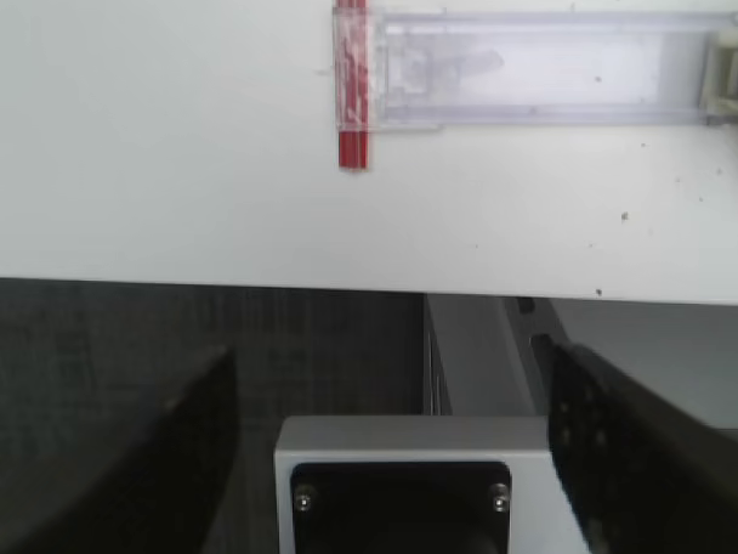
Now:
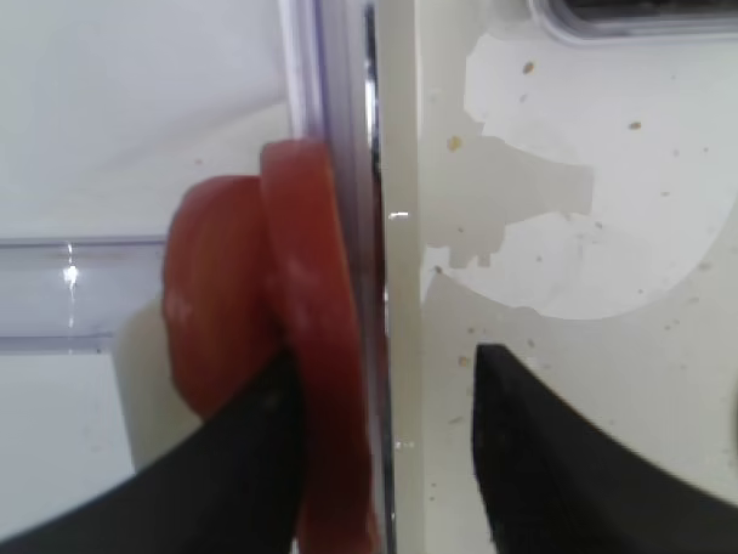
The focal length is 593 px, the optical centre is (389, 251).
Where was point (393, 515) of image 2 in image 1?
out of view
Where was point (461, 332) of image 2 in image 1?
out of view
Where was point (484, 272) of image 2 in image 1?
out of view
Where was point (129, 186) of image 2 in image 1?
out of view
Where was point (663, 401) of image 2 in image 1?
out of view
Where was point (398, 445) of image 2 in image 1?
out of view
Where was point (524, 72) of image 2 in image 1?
out of view
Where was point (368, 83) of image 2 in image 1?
out of view
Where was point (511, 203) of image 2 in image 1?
out of view
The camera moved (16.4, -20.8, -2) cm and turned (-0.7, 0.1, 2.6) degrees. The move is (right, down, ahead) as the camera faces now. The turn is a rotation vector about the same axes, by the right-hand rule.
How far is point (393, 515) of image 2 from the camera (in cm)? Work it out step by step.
Match in image 1: out of view, so can't triangulate
Depth ≈ 19.3 cm
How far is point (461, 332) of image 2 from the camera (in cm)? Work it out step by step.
Match in image 1: out of view, so can't triangulate
Depth ≈ 17.1 cm
